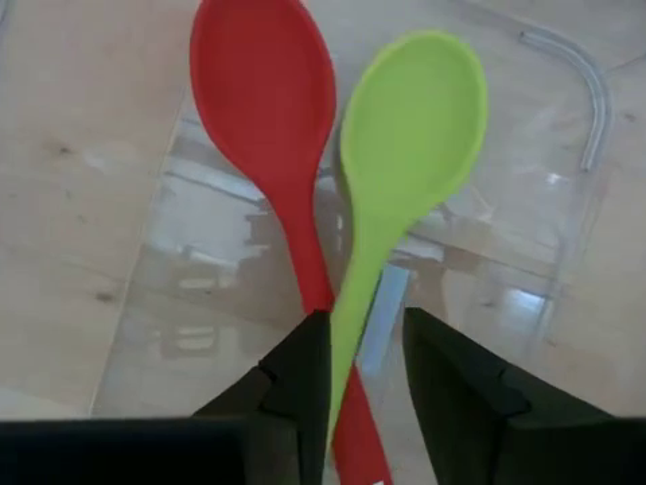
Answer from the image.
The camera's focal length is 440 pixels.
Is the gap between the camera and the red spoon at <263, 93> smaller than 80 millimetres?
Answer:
no
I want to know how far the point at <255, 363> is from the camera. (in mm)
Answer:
about 150 millimetres
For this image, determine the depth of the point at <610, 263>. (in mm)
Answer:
about 155 millimetres
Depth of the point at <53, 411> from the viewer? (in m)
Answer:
about 0.15 metres
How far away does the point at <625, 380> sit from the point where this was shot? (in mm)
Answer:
about 158 millimetres
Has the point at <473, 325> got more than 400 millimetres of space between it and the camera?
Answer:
no
